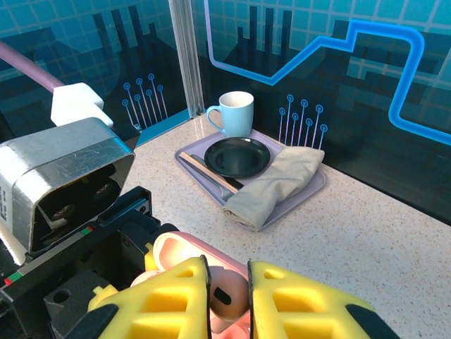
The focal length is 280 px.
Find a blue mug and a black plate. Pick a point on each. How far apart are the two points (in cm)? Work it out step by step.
Blue mug: pixel (235, 107), depth ≈ 63.3 cm
Black plate: pixel (232, 157), depth ≈ 64.6 cm
Difference across the image ≈ 11.3 cm
Depth difference = 64.6 - 63.3 = 1.3 cm
Straight-line distance = √(difference across the image² + depth difference²) = √(11.3² + 1.3²) = 11.4 cm
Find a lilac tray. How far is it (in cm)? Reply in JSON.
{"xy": [198, 148], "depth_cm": 69.0}
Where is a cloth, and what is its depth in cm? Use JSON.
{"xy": [294, 165], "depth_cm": 57.9}
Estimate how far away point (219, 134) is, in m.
0.725
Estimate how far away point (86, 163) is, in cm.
9.3
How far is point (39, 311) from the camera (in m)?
0.123
